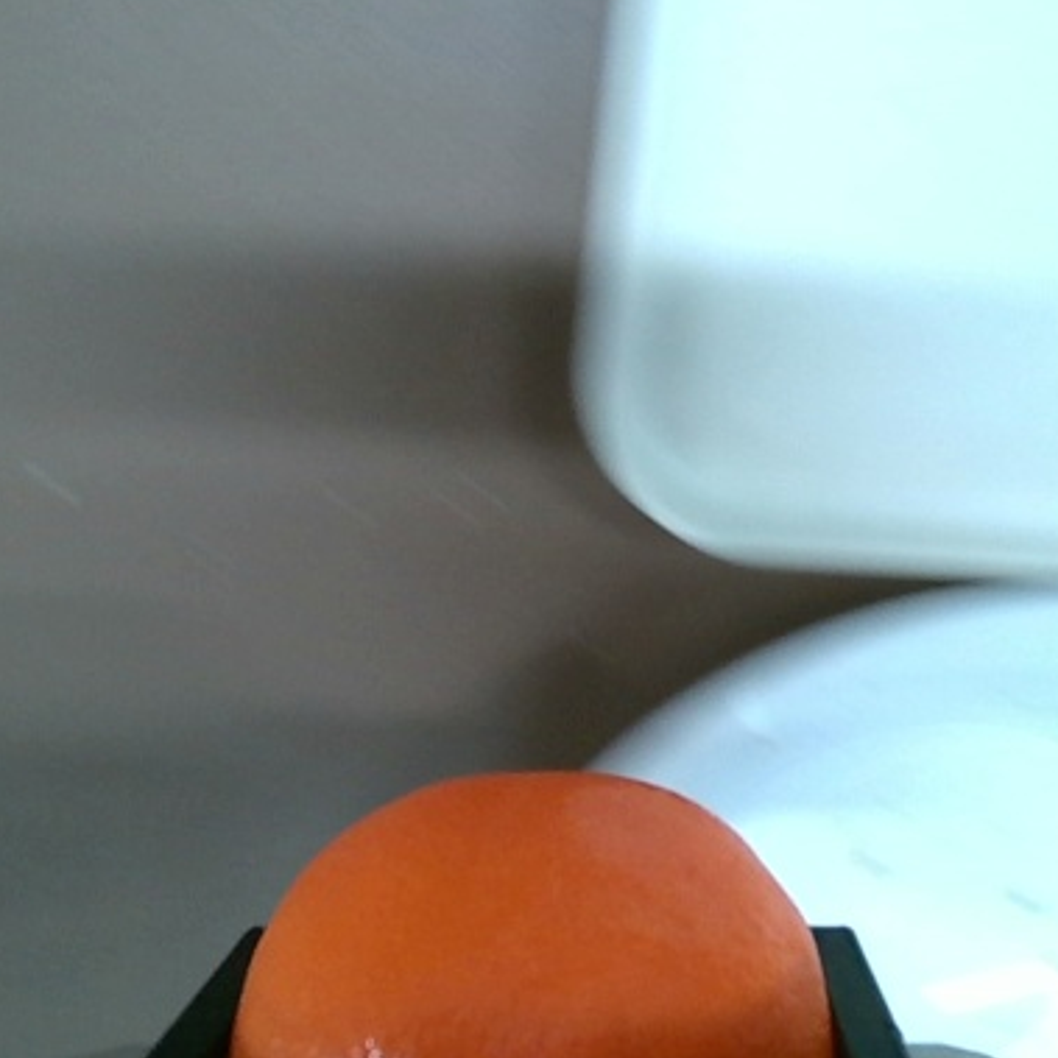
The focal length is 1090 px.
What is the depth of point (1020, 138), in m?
0.200
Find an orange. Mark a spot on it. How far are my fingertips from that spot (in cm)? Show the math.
Where the fingertips would meet: pixel (549, 968), depth: about 16.4 cm
Orange: pixel (537, 995), depth: about 11.0 cm
Ahead = object depth - fingertip depth = 11.0 - 16.4 = -5.4 cm
Right of the fingertips: about 0.2 cm
Down from the fingertips: about -1.8 cm
Total distance = sqrt(ahead^2 + right^2 + down^2) = sqrt((-5.4)^2 + 0.2^2 + (-1.8)^2) = 5.7 cm
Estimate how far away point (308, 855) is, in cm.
24.5
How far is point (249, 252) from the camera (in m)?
0.195
